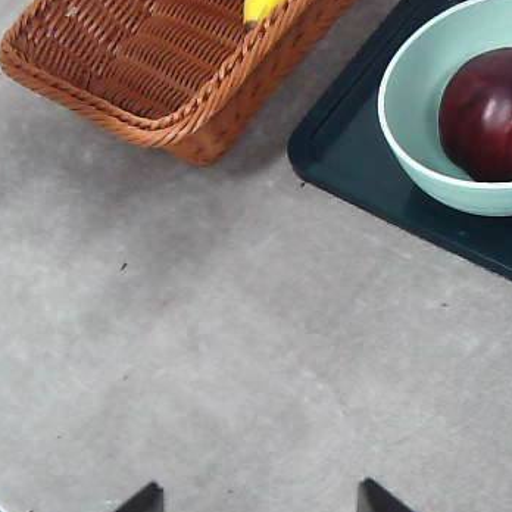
Query: Would packing the plum away shrink the tally of items left of the gripper in the camera's view?
Result: no
Query: Which half of the frame is the better place to drop a tool that must not touch the plum, right or left?
Result: left
Query: Which side edge, left or right, could the green bowl at pixel <411, 136> reach only after the longer sideways trip?
Result: left
